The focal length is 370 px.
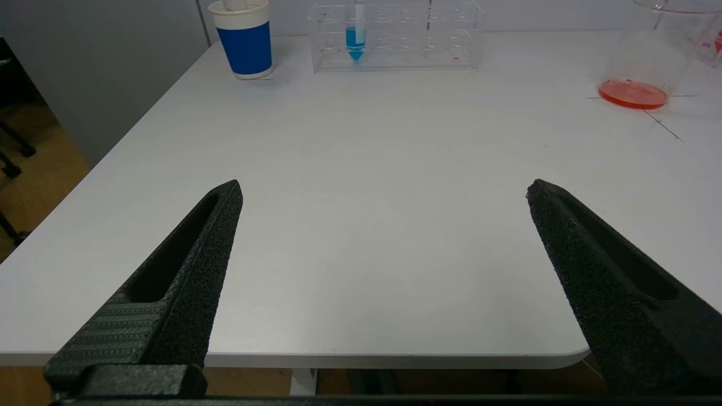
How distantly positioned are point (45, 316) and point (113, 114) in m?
0.745

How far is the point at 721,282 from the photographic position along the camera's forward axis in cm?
23.9

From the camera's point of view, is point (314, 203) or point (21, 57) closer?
point (314, 203)

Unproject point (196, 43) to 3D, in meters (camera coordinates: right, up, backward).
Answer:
(-0.316, 0.308, -0.708)

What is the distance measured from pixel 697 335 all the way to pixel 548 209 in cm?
5.0

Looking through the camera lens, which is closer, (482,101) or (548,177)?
(548,177)

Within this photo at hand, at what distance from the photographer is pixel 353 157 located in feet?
1.187

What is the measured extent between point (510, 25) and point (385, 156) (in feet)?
1.519

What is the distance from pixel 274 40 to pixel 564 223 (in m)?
0.671

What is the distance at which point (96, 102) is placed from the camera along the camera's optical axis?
815mm

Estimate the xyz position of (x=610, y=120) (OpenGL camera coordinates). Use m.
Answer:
(0.280, 0.088, -0.398)

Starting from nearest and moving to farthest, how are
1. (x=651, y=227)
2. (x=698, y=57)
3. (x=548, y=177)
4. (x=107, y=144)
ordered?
(x=651, y=227)
(x=548, y=177)
(x=698, y=57)
(x=107, y=144)

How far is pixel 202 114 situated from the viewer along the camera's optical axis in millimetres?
446

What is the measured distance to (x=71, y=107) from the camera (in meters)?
0.829

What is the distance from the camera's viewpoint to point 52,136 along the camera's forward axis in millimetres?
1954

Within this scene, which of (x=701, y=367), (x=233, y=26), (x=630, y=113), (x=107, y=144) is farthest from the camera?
(x=107, y=144)

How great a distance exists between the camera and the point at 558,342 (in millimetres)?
212

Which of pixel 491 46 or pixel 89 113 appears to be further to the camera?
pixel 89 113

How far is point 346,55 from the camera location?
21.39 inches

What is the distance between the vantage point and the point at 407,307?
23.4 centimetres

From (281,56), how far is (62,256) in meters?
0.430

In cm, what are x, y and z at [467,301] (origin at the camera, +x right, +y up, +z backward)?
(7.2, -6.5, -23.5)

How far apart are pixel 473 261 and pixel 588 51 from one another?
50.0cm
